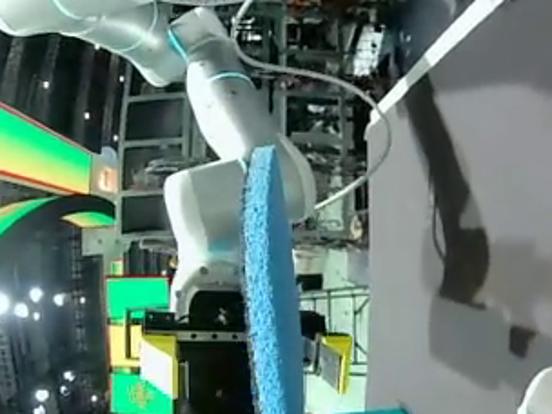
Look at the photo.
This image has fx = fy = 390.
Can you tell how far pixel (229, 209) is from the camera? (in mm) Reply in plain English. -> Measured from the camera, pixel (229, 209) is 425 mm away.
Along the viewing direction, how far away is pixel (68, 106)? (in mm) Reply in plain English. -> Along the camera's viewing axis, pixel (68, 106) is 6078 mm out.
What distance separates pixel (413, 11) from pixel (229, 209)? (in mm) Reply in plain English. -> From pixel (413, 11) to pixel (229, 209) it is 2495 mm.
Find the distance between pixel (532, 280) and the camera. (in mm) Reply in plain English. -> Along the camera's viewing axis, pixel (532, 280) is 320 mm out.
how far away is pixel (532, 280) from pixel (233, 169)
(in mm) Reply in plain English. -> In the real scene, pixel (233, 169) and pixel (532, 280) are separated by 343 mm, point to point.
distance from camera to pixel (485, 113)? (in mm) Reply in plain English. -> As far as I can tell, pixel (485, 113) is 420 mm from the camera.
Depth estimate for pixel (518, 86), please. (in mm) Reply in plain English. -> The distance from the camera to pixel (518, 86) is 348 mm.
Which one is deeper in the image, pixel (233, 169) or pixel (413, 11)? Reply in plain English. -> Ranking pixel (413, 11) and pixel (233, 169) by depth, the farther comes out as pixel (413, 11).
